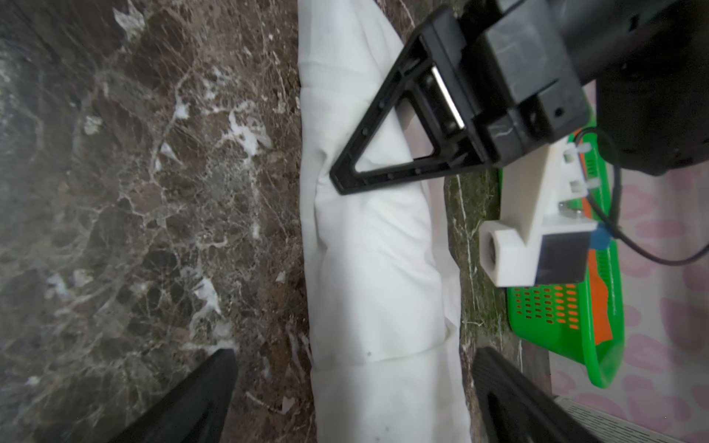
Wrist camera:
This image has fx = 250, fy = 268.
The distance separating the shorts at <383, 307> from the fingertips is 4.8 centimeters.
